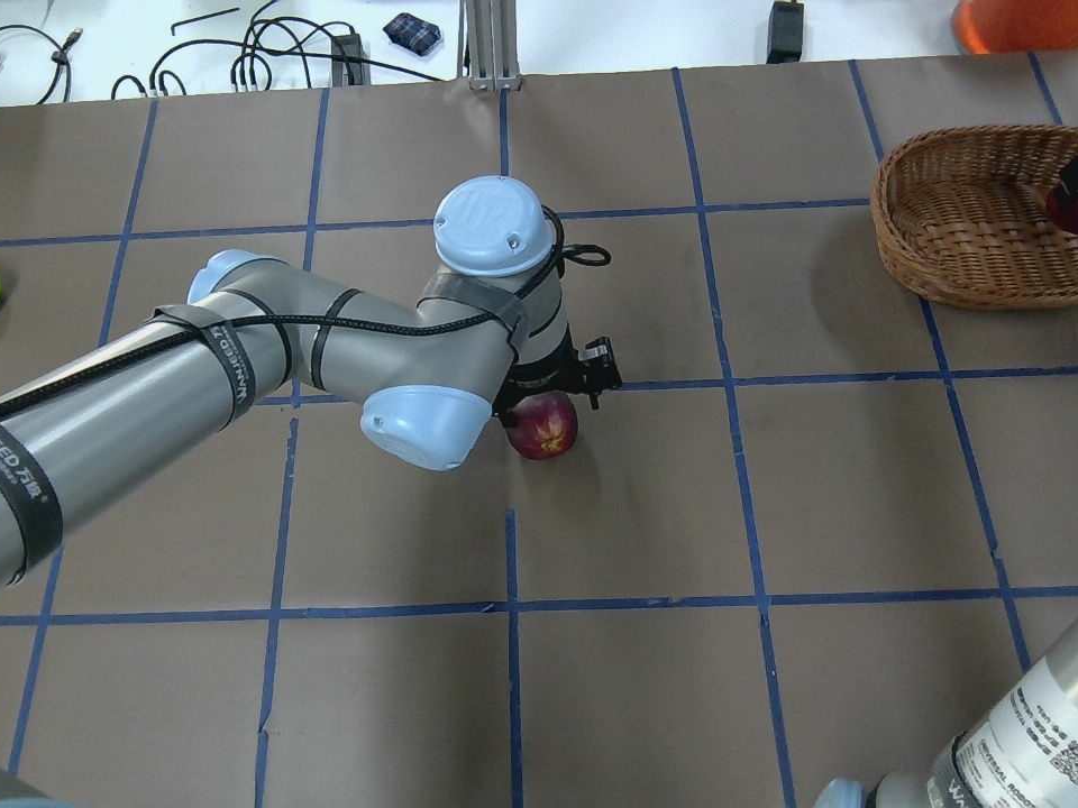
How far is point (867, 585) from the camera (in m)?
0.774
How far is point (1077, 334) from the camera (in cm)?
87.2
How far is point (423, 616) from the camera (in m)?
0.785
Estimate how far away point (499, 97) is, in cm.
105.1
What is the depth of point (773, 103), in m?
1.036
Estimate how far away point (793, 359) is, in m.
0.878
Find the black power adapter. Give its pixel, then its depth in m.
(785, 21), 1.168 m
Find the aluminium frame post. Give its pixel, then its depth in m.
(487, 45), 0.999 m
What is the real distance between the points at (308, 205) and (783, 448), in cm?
64.7
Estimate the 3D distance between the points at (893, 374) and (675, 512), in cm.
29.6
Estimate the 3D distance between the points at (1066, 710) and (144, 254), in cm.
100.1
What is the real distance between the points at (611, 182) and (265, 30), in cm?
62.6
